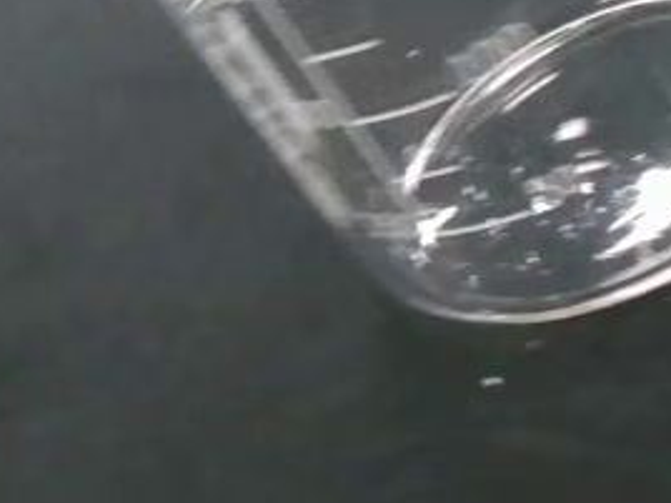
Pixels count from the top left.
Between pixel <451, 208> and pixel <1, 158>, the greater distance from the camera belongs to pixel <1, 158>.
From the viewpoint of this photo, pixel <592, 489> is 6 inches away.
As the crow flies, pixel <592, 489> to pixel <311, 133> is 2 inches.
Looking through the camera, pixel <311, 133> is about 7 inches away.
